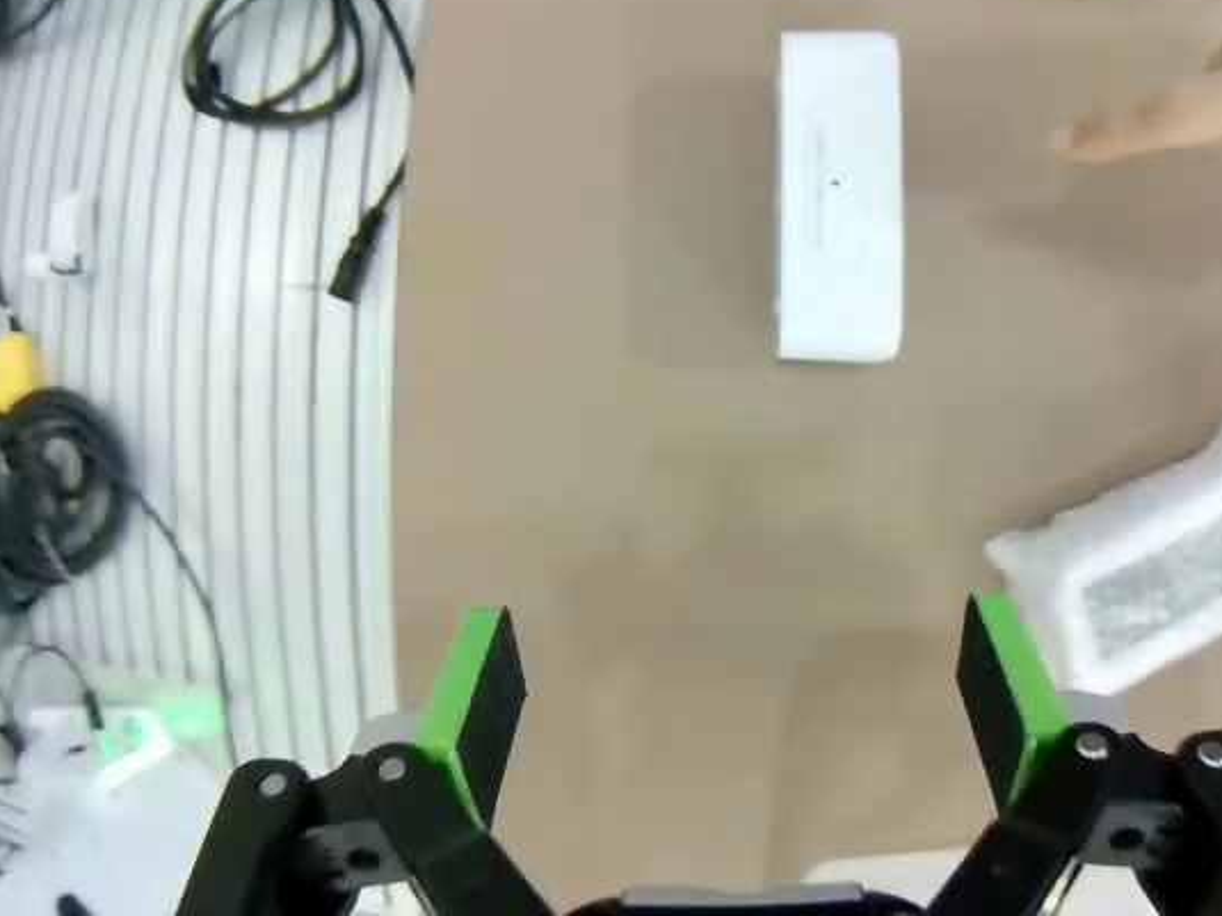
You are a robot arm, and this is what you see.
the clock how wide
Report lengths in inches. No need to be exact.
Approx. 2 inches.

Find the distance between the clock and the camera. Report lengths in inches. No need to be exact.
Approx. 12 inches.

